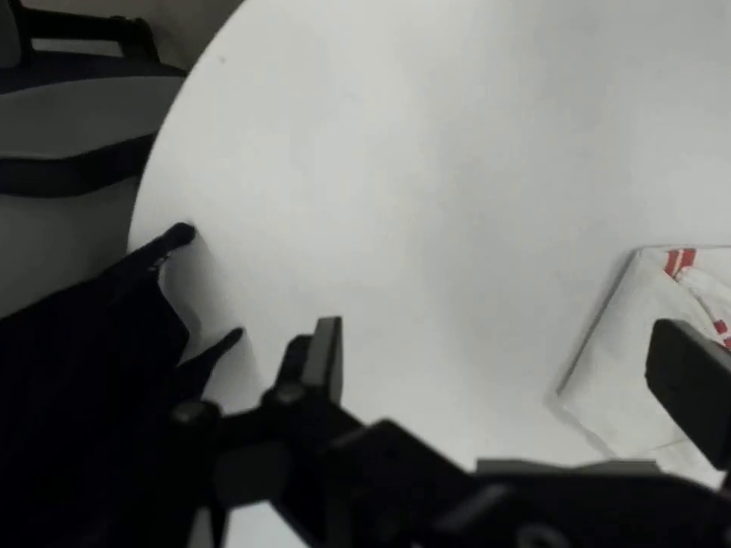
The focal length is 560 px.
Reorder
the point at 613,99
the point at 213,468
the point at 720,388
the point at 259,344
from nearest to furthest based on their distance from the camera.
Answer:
1. the point at 213,468
2. the point at 720,388
3. the point at 613,99
4. the point at 259,344

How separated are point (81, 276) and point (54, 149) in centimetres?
11.6

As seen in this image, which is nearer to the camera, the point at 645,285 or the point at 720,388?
the point at 720,388

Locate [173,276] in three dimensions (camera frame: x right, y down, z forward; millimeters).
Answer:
(-191, 3, 567)

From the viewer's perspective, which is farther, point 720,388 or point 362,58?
point 362,58

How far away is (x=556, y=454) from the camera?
21.71 inches

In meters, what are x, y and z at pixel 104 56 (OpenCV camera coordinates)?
(-0.356, -0.298, 0.785)

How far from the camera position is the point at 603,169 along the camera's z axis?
1.472 feet

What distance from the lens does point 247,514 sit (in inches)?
25.78

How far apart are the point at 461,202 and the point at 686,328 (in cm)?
34.3

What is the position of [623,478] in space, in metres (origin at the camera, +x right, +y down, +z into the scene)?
(0.044, 0.035, 0.094)

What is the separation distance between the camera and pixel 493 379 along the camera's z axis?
1.759ft

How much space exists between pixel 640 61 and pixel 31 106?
0.53m

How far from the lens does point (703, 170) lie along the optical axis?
17.07 inches

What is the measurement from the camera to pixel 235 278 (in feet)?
1.81

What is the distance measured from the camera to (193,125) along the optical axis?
510mm

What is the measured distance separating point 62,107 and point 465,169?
1.301 ft

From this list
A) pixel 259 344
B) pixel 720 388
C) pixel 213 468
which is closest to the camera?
pixel 213 468

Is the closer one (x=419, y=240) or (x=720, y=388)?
(x=720, y=388)

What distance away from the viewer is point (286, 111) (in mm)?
486

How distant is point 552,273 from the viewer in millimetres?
488

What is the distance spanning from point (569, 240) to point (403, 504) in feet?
1.42

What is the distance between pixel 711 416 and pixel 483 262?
0.37 m
